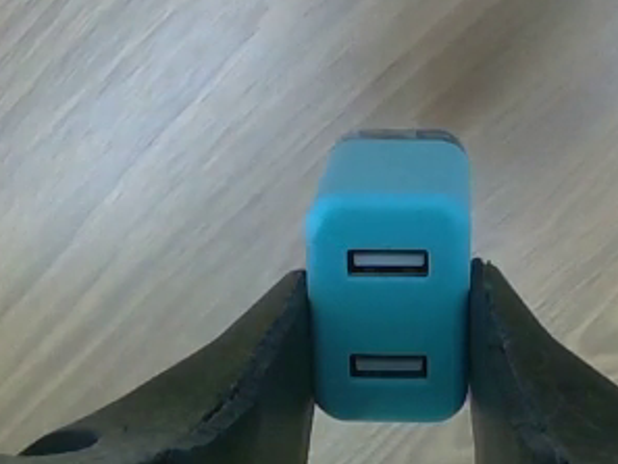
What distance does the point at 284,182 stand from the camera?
0.738 ft

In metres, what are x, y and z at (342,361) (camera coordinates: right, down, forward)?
(0.006, 0.021, 0.138)

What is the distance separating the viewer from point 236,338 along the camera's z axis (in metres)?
0.112

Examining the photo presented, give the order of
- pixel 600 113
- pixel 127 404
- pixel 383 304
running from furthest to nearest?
pixel 600 113
pixel 383 304
pixel 127 404

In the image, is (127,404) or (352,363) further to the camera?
(352,363)

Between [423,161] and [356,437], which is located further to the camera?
[356,437]

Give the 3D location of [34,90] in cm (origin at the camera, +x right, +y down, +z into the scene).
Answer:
(-7.2, -3.8, 22.7)

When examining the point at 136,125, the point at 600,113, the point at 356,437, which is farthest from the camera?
the point at 356,437

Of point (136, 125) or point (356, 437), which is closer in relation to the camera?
point (136, 125)

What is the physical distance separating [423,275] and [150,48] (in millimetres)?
117

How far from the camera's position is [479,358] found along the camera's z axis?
11.5 cm

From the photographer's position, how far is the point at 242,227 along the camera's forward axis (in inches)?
9.15

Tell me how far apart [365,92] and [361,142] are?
6.0cm

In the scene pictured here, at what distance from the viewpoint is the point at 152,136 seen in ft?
0.742

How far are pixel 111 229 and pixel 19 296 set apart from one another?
0.037m

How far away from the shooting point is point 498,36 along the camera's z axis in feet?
0.657

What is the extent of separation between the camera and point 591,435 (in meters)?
0.074

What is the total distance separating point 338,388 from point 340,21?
10.3 cm

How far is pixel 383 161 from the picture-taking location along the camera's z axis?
14.3 cm

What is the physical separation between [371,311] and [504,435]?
5.9 centimetres

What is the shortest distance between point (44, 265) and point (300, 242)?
75 mm

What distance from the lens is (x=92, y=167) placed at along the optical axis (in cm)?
23.3

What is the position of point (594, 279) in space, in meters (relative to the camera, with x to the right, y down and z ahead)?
(0.079, 0.013, 0.221)
